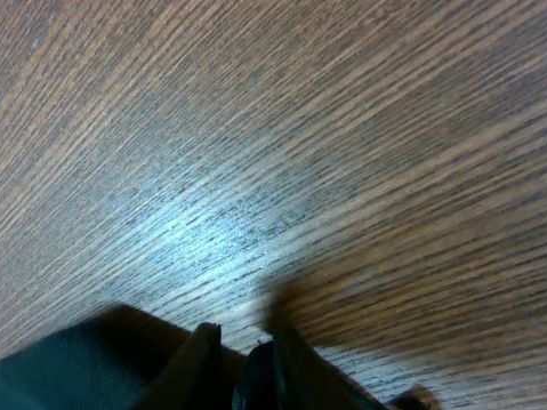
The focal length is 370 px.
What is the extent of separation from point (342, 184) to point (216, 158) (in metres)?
0.04

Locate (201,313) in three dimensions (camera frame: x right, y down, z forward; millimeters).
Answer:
(-22, 34, 114)

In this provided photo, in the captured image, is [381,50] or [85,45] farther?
[85,45]

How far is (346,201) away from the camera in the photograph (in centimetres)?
9.0

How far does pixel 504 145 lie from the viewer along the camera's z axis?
76 millimetres

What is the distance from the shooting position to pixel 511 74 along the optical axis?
0.240 ft

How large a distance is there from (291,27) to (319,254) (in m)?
0.06

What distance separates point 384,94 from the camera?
3.23 inches

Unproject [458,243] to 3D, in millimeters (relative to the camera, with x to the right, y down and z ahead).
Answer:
(40, 8, 82)

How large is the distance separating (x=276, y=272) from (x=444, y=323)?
0.04 meters

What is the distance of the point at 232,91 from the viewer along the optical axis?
9.6 cm

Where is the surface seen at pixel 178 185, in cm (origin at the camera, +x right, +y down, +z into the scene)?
(-2.8, -0.6, 10.8)

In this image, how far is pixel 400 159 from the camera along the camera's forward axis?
83mm

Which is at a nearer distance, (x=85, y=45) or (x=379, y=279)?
(x=379, y=279)

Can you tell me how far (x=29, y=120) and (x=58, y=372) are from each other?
0.309ft

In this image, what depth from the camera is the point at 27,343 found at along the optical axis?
0.514 ft

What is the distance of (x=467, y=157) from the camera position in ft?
0.26

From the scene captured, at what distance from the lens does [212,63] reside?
0.10m

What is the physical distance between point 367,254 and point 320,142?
0.03m

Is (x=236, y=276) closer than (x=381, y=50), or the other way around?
(x=381, y=50)

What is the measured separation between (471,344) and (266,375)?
1.97 inches
